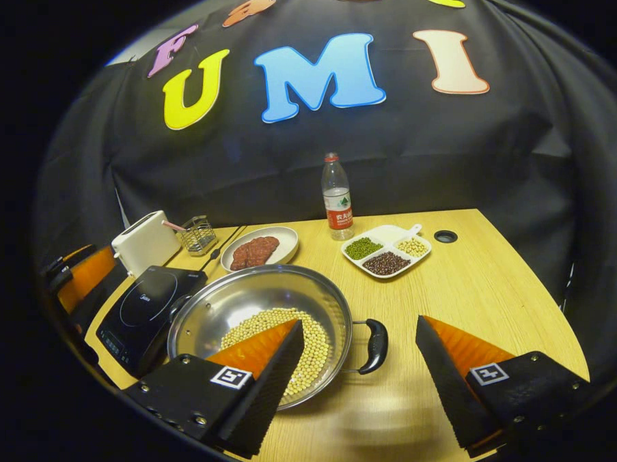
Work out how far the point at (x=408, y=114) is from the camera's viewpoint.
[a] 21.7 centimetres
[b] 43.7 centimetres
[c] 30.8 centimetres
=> [b]
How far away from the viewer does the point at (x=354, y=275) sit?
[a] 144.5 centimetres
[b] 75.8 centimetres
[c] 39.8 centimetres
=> [c]
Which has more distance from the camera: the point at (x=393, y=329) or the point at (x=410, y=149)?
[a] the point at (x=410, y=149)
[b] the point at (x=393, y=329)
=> [a]
